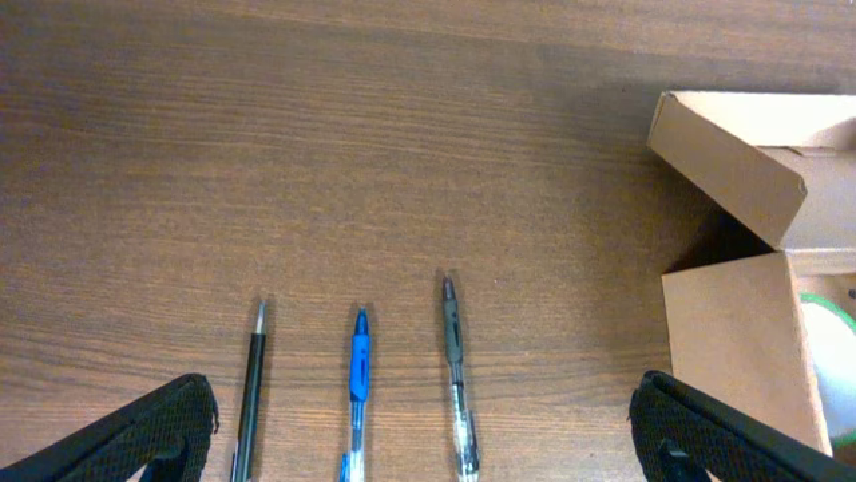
> If the arm adds an item to the left end of the row formed by the black pen at (242, 459) and the grey pen at (464, 422), which one does it go next to, the black pen at (242, 459) or the grey pen at (464, 422)? Return JSON.
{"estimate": "the black pen"}
> Shove the grey pen at (464, 422) away from the black pen at (242, 459): does it go left or right in this picture? Return JSON.
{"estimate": "right"}
> Would a leftward sideways sweep of the gripper, in the camera's view, be the direction that could clip the blue pen at (357, 415)? Return JSON.
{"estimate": "yes"}
